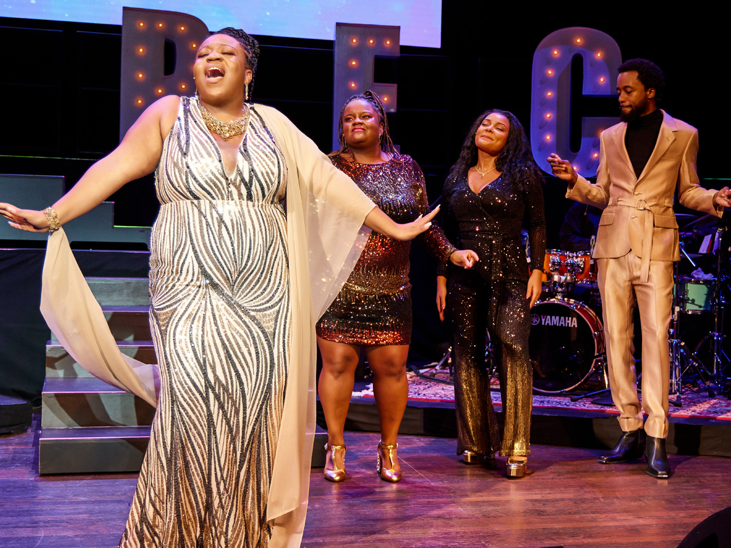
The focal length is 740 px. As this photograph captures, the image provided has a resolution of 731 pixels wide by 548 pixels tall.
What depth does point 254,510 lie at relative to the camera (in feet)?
7.46

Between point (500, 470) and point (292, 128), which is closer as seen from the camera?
point (292, 128)

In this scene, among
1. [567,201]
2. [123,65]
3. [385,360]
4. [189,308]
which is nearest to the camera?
[189,308]

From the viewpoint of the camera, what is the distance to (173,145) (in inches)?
89.7

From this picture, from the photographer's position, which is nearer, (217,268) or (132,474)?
(217,268)

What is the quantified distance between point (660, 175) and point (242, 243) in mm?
2670

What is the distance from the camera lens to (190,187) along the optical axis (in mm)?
2241

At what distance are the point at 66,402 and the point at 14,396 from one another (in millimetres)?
1880

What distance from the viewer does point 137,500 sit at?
7.32 feet

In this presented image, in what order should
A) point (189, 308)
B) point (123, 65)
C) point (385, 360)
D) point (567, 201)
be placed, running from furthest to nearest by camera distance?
point (567, 201) → point (123, 65) → point (385, 360) → point (189, 308)

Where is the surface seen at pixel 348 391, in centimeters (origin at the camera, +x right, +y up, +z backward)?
(-8, -59, -374)

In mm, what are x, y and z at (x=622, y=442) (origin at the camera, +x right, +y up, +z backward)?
(1424, -934, -4094)

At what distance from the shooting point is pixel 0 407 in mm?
4546

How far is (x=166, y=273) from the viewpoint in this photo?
2.25 meters

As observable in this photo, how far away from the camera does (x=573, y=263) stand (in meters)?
6.00

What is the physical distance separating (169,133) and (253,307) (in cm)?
60

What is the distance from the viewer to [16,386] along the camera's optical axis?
5.48m

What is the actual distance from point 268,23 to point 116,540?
551 cm

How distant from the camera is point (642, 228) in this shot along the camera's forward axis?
396 centimetres

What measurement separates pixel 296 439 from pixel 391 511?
1.04m

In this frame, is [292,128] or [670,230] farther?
[670,230]

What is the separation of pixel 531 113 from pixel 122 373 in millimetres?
5405

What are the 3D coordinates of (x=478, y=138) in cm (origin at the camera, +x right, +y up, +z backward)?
(60, 72, -392)
